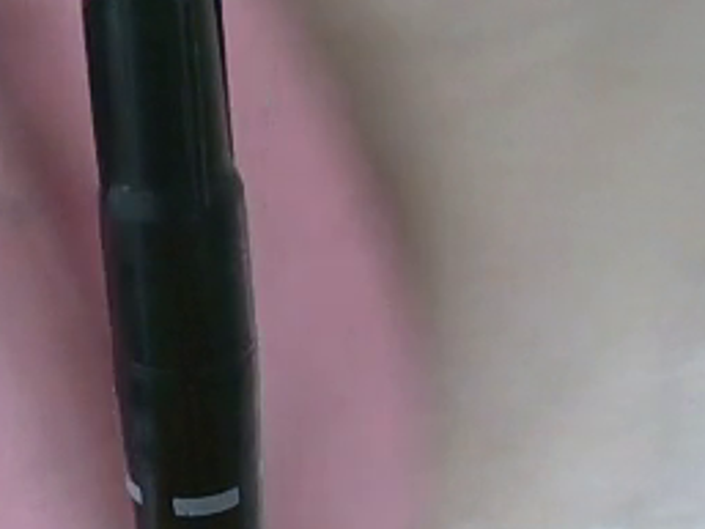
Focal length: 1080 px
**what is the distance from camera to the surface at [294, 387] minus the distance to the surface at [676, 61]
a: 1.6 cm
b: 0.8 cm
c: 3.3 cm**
c

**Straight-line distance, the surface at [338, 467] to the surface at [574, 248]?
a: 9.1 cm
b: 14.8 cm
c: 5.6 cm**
c

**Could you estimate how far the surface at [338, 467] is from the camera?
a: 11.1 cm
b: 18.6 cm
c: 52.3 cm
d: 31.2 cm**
b

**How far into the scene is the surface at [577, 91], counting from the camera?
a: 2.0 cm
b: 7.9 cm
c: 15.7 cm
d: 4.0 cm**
c

